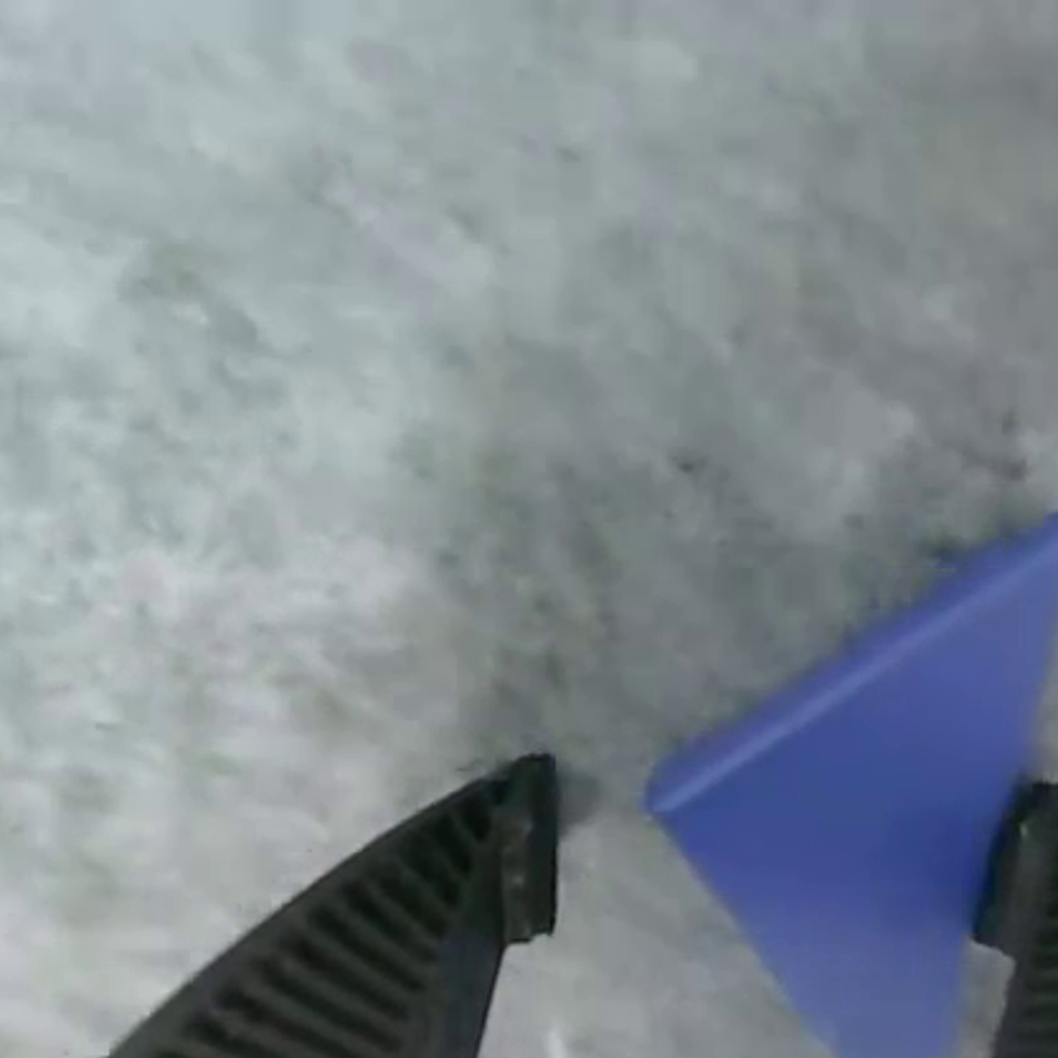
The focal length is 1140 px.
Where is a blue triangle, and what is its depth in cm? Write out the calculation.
Pixel: (841, 813)
Endpoints: (688, 748), (993, 832)
Size in pixels = √((993 - 688)² + (832 - 748)²) = 316 px
Actual size ≈ 3.1 cm
Distance from the camera = focal length × actual size / size in pixels = 1140 × 3.1 / 316 = 11.2 cm
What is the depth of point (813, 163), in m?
0.10
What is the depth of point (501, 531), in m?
0.11
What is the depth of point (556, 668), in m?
0.12
